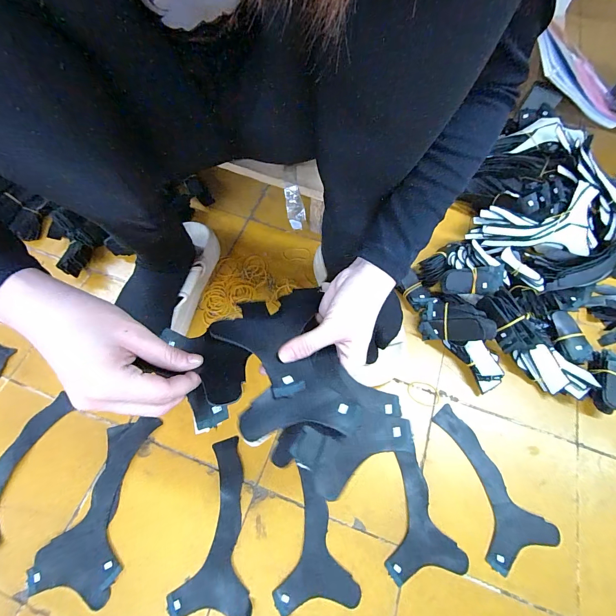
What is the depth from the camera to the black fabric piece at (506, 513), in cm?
42.5
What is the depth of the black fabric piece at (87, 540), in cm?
41.0
